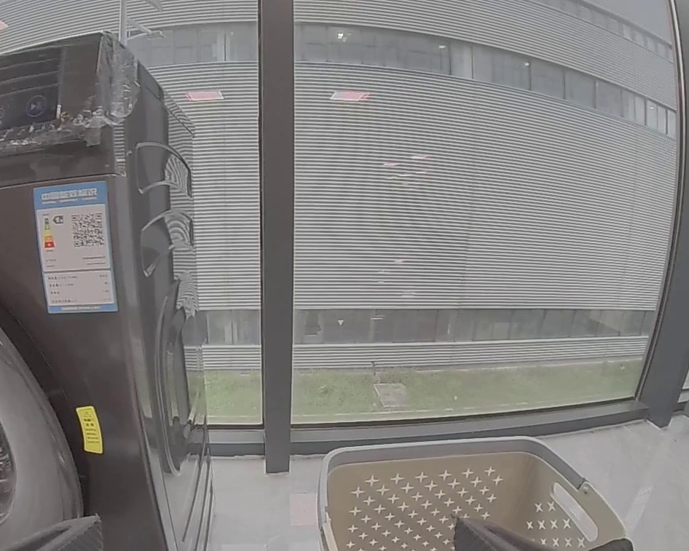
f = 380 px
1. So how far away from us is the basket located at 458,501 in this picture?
54.9 centimetres
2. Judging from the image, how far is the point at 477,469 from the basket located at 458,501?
6.5 centimetres
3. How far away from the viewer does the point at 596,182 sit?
111.7 centimetres
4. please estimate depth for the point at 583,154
108.9 centimetres
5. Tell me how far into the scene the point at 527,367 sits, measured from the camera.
119.0 centimetres
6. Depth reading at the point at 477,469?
54.4 centimetres
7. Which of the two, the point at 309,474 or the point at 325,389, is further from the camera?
The point at 325,389
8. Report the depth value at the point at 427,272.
104.5 centimetres
